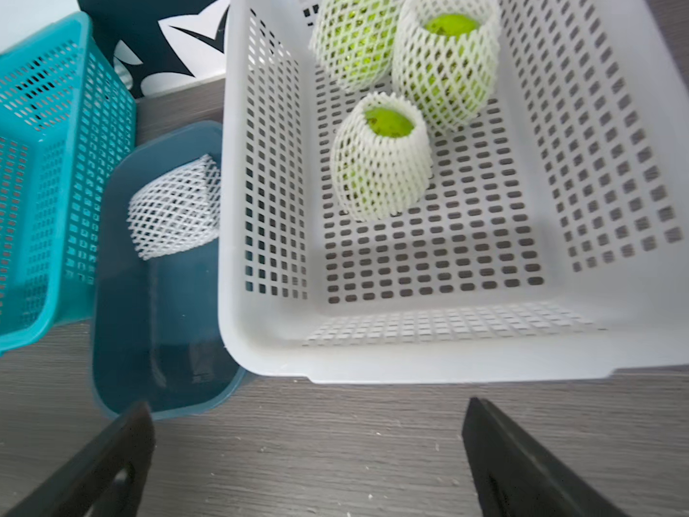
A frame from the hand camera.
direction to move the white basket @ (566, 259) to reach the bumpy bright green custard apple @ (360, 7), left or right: left
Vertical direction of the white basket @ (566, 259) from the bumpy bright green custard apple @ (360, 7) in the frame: down
